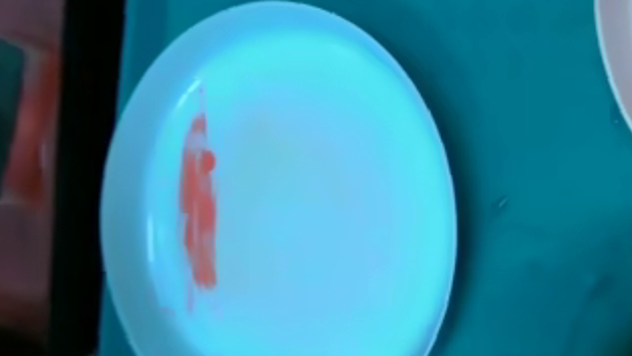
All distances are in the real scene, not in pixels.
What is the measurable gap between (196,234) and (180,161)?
0.036 meters

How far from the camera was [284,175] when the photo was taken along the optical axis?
293mm

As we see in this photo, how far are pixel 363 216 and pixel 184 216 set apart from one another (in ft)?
0.327

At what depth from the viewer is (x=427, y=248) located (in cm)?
25.1

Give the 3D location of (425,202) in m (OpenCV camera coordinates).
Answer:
(0.043, 0.009, 0.251)

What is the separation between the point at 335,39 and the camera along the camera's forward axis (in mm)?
271

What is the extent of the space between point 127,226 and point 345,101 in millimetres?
132

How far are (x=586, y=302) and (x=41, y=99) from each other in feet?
0.975

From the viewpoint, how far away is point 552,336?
22.5cm

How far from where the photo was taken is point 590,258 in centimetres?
21.7

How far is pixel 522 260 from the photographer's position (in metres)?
0.232

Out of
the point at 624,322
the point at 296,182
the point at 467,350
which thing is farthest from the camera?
the point at 296,182

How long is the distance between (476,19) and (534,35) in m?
0.024

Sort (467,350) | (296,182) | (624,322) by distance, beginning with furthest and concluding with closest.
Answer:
(296,182)
(467,350)
(624,322)

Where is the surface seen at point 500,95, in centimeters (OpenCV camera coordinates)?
(6.9, -3.1, 23.7)

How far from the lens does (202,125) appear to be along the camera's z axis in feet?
1.048

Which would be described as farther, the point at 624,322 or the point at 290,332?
the point at 290,332

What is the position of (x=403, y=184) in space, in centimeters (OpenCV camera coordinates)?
(3.5, 0.2, 25.7)

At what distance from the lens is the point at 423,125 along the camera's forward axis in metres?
0.245

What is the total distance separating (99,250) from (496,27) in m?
0.229

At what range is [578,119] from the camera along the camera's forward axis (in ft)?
0.722

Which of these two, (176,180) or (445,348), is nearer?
(445,348)

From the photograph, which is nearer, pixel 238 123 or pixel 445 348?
pixel 445 348
